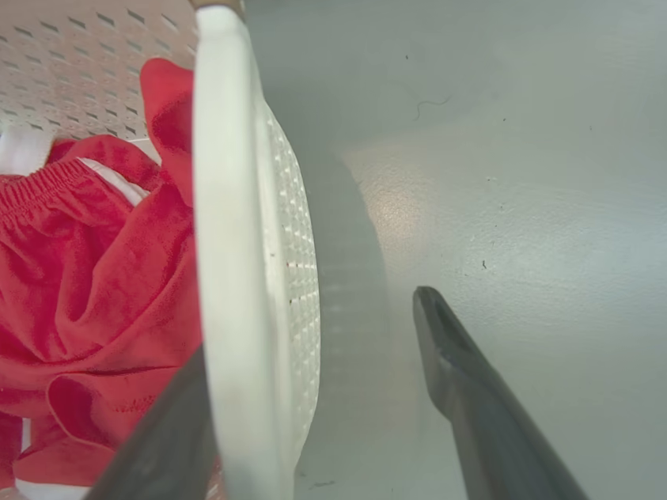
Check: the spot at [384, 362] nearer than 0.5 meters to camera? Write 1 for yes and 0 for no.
1
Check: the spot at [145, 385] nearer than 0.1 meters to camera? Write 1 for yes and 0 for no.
0
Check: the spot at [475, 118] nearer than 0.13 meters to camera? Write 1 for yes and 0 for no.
0
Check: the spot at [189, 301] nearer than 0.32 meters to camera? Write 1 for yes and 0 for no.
1
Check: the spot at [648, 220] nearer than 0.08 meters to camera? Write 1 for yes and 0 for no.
0
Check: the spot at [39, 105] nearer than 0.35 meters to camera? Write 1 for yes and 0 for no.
1
